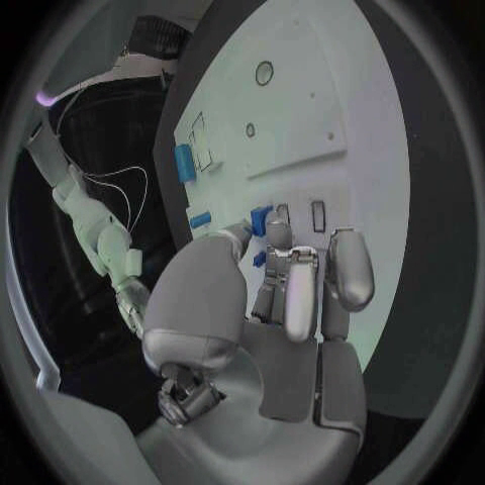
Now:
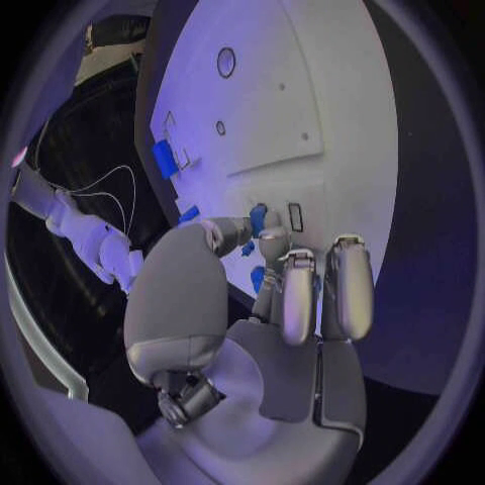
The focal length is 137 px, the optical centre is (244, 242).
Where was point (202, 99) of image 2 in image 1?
[236, 103]
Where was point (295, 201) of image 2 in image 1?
[319, 200]
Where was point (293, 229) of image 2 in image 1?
[315, 230]
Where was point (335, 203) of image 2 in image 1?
[356, 201]
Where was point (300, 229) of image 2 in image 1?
[322, 229]
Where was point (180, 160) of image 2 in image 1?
[202, 161]
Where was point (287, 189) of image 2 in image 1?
[311, 187]
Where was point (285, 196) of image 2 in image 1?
[308, 195]
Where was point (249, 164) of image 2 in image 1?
[274, 163]
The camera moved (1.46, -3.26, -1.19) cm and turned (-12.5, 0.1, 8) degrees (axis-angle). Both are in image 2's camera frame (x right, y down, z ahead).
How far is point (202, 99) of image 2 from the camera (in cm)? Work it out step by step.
Same point in image 1: (236, 103)
Lens distortion: too large to triangulate
Estimated depth ≈ 10.9 cm
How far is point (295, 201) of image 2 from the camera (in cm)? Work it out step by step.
Same point in image 1: (319, 200)
Lens distortion: too large to triangulate
Estimated depth ≈ 10.7 cm
